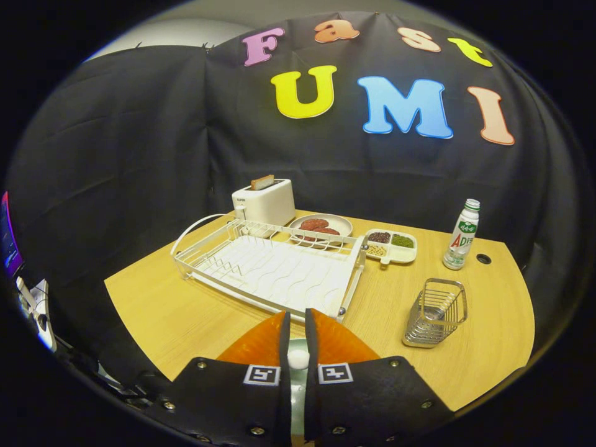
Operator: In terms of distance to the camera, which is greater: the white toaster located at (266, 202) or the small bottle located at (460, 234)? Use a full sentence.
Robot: Checking the white toaster located at (266, 202) against the small bottle located at (460, 234), the farther from the camera turns out to be the white toaster.
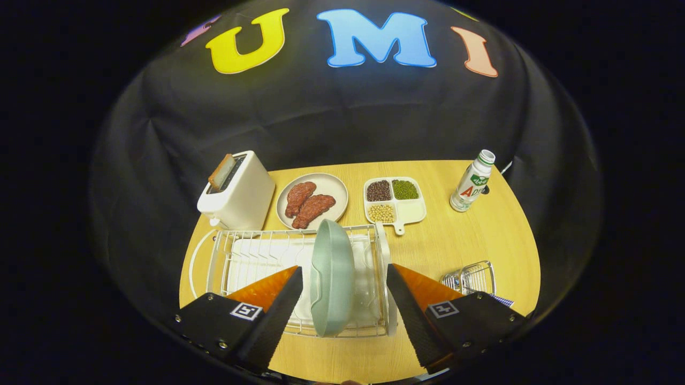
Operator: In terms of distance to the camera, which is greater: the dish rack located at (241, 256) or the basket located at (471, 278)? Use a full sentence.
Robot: Checking the dish rack located at (241, 256) against the basket located at (471, 278), the farther from the camera turns out to be the dish rack.
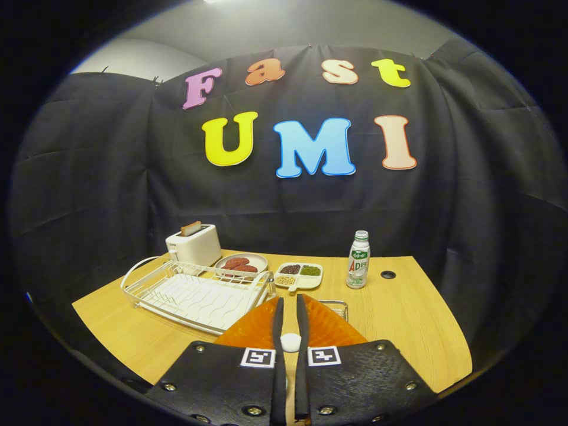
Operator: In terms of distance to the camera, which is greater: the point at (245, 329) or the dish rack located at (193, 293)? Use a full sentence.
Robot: Checking the point at (245, 329) against the dish rack located at (193, 293), the farther from the camera turns out to be the dish rack located at (193, 293).
